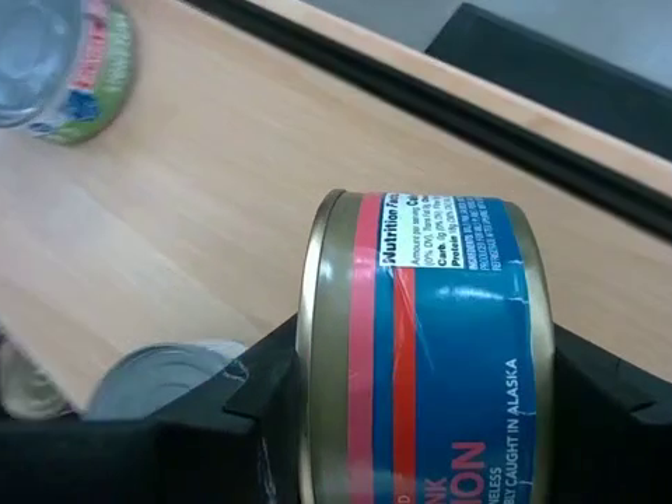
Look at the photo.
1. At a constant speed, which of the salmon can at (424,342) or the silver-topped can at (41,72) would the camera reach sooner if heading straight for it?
the salmon can
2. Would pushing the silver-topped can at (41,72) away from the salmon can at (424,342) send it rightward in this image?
no
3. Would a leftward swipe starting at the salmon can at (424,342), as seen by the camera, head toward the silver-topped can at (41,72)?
yes
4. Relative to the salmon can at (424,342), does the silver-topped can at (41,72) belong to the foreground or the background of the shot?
the background
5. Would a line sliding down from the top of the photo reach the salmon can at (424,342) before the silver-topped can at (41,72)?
no
